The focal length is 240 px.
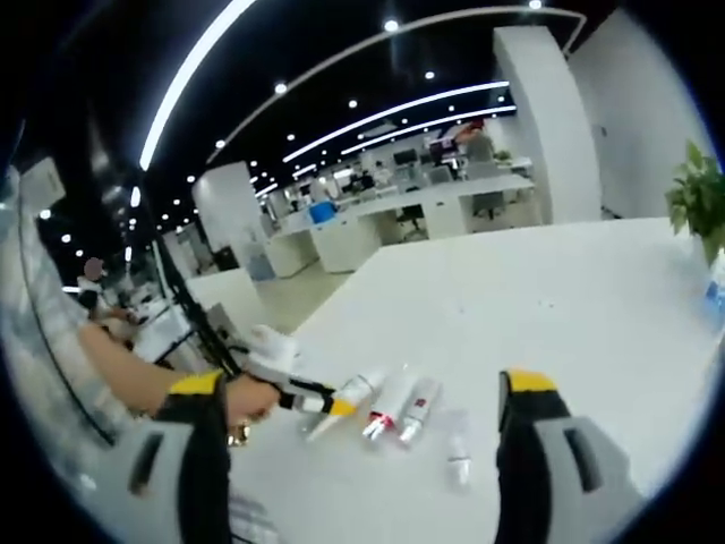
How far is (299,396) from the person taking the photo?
0.292 meters

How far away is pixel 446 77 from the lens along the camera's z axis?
305.8 centimetres

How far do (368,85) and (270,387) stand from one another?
4.352m

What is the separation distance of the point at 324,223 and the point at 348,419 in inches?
108.13

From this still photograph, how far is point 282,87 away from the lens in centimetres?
209.4

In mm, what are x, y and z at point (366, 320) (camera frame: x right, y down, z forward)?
(10, 137, 641)

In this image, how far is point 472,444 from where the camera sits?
236mm

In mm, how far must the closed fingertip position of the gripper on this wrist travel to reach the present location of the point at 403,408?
258

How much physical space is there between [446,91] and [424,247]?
447.9cm

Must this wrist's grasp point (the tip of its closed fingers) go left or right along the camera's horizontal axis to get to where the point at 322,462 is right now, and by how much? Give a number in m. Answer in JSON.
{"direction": "left", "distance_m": 0.075}

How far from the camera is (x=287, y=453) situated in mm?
302

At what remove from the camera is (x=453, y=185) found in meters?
2.947

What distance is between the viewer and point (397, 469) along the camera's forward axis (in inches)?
9.46

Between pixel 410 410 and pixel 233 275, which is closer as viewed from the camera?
pixel 410 410

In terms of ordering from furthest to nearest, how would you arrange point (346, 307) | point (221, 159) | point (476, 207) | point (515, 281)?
point (221, 159) > point (476, 207) > point (346, 307) > point (515, 281)

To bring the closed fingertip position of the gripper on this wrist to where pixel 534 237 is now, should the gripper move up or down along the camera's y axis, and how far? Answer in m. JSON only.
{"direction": "up", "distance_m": 0.182}

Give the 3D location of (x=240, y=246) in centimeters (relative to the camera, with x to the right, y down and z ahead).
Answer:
(-234.7, -45.7, 412.5)

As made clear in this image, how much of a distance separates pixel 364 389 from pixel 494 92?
6238mm

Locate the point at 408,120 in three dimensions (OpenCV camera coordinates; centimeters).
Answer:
(107.6, -352.8, 472.0)

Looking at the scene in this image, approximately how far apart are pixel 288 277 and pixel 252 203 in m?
1.907

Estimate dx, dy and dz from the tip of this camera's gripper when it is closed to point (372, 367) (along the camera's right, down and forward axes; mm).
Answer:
(8, 148, 337)

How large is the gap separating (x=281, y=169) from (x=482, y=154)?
424.7cm

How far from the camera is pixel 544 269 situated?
1.769 ft

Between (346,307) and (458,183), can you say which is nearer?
(346,307)

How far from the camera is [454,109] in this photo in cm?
431.2

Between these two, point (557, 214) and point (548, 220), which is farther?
point (548, 220)

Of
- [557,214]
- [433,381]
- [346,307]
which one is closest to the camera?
[433,381]
